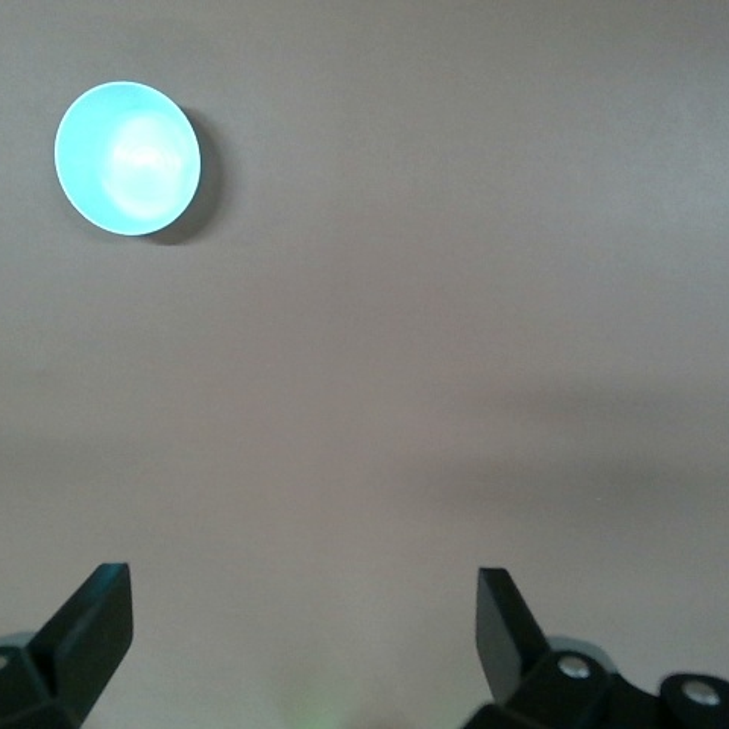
1. Distance of the blue bowl from the lens (inches)? Digits only.
20.2
2. Does the blue bowl surpass 3 inches in width?
yep
